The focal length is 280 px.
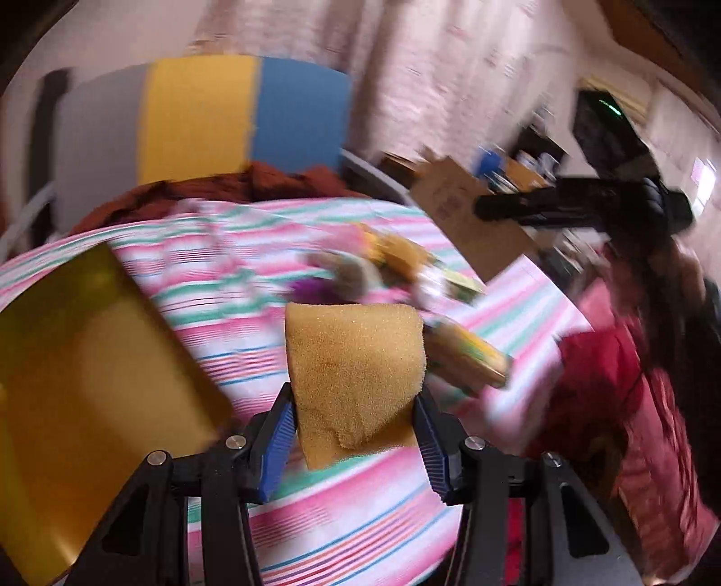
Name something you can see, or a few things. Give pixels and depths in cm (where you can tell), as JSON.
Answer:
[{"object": "striped table", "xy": [235, 280], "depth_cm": 29.5}, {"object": "yellow sponge", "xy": [355, 365], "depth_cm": 10.7}, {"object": "gold-lined box", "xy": [85, 374]}, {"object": "red cloth", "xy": [604, 374]}]

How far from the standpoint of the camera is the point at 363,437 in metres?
0.108

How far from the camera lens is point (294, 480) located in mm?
171

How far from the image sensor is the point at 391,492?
182mm

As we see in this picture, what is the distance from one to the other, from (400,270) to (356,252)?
0.071m

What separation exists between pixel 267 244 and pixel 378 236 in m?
0.163

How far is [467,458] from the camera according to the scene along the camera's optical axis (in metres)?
0.069

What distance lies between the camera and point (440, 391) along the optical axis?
27.2cm

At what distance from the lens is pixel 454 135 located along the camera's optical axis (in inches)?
49.98

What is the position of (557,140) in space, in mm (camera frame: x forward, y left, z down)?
(1574, -1789, -1532)

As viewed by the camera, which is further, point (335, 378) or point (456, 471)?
point (335, 378)

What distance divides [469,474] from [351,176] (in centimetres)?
111.8

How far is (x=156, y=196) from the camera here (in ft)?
1.661

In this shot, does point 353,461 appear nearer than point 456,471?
No

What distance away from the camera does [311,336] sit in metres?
0.108

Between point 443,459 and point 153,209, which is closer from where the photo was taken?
point 443,459

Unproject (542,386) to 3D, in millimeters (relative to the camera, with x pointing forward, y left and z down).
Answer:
(313, -262, 100)

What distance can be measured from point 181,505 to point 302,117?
1.083 m
